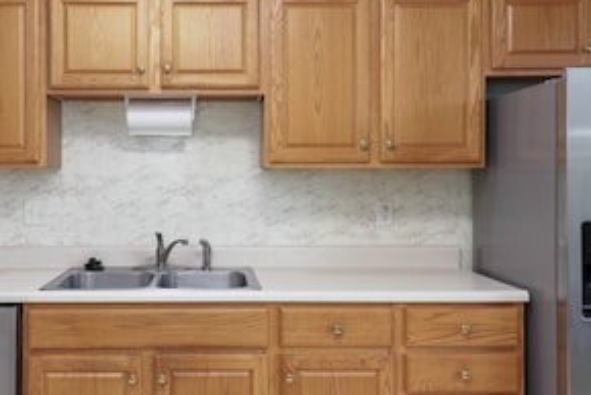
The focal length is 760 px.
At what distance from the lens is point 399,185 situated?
3590 mm

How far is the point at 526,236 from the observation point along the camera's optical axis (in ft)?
9.71

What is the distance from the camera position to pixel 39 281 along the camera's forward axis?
2.94m

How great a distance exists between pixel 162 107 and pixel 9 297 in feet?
3.43

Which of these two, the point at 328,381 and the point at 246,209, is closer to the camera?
the point at 328,381

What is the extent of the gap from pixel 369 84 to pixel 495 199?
0.71 meters

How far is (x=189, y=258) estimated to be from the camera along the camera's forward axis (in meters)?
3.45

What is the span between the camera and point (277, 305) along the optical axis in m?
2.83

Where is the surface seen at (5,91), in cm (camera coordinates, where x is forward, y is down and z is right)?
(302, -44, -120)

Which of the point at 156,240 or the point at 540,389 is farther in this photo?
the point at 156,240

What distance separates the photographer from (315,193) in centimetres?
354

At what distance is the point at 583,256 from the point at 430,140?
2.71 feet

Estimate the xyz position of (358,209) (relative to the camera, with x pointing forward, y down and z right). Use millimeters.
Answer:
(3567, 56, 283)

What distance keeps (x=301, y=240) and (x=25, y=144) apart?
4.30 feet

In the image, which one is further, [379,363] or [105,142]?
[105,142]

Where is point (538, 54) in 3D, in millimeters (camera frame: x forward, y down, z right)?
(3281, -595, 996)

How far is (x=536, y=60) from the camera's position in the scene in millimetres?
3278

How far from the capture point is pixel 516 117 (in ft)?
9.94

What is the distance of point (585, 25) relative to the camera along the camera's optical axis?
3305 millimetres

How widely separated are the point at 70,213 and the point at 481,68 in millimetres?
1904

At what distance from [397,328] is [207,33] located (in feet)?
4.61
